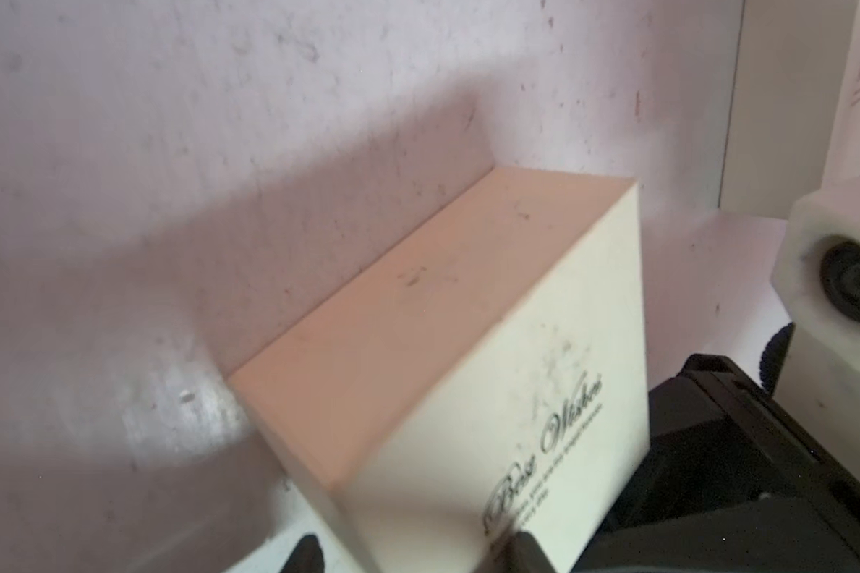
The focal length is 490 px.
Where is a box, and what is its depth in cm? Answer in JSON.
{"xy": [448, 402], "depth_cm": 7.4}
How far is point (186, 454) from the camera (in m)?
0.086
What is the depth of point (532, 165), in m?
0.126
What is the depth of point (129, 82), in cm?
6.7
